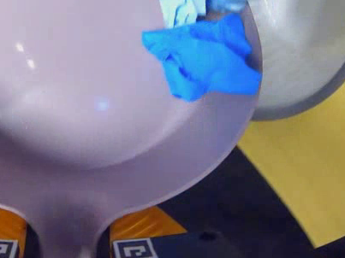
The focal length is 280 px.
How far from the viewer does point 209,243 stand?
87 millimetres

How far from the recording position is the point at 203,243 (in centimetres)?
8.7

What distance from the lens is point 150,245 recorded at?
0.09m

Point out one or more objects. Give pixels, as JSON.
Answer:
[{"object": "dark blue wad", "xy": [203, 58]}, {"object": "pale lilac dustpan", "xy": [50, 82]}]

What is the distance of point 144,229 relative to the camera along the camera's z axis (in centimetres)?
10.1

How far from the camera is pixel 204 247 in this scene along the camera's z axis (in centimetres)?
8.4

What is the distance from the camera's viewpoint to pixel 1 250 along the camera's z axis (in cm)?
6.6
